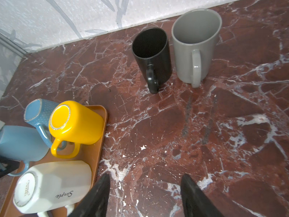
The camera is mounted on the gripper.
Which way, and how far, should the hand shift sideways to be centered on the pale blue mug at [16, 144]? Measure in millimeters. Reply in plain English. To line the gripper up with the pale blue mug at [16, 144], it needs to move 304 millimeters to the left.
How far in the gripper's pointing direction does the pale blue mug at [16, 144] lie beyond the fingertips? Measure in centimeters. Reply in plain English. In the gripper's forward direction, the gap from the tips to the pale blue mug at [16, 144] measures 16.9 centimeters.
